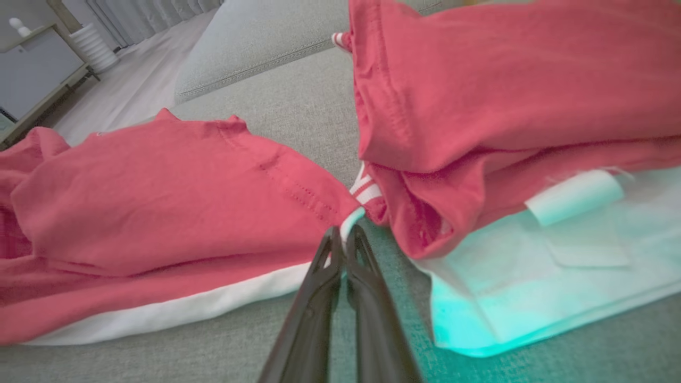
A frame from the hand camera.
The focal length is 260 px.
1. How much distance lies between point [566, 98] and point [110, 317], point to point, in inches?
About 8.5 inches.
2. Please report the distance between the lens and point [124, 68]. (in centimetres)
Maybe 224.3 centimetres.
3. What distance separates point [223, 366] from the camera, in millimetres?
It's roughly 101 millimetres from the lens.
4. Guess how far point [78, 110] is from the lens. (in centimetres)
Approximately 185.9 centimetres.
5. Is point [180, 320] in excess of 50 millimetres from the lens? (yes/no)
yes
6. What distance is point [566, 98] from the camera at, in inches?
It's roughly 3.7 inches from the lens.
